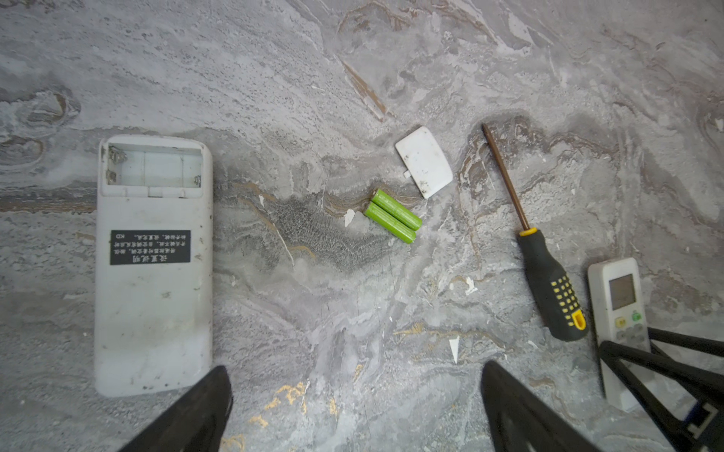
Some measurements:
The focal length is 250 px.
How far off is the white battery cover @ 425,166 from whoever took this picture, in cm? approximately 20.4 cm
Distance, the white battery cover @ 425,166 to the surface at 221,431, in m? approximately 0.193 m
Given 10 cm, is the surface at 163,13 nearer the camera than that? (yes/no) no
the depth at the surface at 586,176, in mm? approximately 265 mm
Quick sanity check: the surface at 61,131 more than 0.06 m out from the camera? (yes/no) yes
